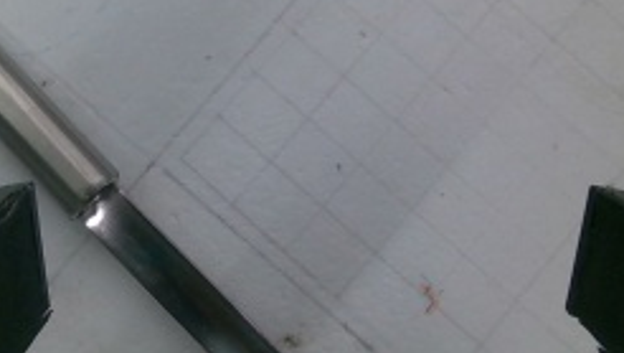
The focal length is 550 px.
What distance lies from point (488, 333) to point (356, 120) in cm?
8.4

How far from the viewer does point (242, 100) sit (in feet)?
0.617

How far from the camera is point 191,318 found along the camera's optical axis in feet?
0.582

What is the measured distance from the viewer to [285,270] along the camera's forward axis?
0.185 metres

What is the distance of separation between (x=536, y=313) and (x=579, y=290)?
0.326 ft

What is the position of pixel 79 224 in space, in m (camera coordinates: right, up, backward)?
(-0.079, -0.016, -0.179)

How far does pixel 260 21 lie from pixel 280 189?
0.059 metres

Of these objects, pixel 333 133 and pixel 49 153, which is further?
pixel 333 133

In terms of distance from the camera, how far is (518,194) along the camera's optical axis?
0.196 meters

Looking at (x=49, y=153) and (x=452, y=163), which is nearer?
(x=49, y=153)

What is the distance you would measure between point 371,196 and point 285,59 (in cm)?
5.6

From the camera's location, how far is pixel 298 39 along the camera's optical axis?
0.192 m

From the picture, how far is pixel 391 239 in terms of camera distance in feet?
0.624

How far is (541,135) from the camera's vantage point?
199 mm

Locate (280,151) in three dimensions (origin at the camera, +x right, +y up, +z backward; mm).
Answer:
(-11, 9, -188)

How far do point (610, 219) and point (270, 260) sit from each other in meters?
0.112

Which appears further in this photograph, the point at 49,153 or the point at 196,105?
the point at 196,105

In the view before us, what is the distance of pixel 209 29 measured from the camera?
189 millimetres

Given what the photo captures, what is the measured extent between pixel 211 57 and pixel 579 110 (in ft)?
0.422

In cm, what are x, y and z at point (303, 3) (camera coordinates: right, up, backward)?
(-0.4, 6.0, -19.3)

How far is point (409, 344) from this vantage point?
0.618ft
